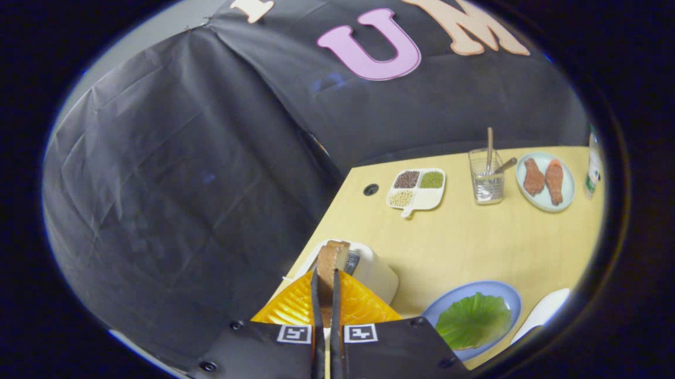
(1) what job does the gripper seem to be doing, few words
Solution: handling bread at a toaster
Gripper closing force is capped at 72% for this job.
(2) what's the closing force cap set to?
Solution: The closing force is capped at 72%.
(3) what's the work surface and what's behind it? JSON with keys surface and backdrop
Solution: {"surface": "pale wood-look tabletop", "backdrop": "black sheeting with large cut-out letters"}
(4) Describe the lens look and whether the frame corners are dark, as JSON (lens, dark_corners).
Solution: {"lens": "wide fisheye", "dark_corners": true}
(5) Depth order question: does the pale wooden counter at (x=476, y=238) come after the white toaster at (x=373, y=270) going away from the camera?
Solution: Yes
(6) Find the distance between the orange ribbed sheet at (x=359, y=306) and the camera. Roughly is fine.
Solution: 9 centimetres
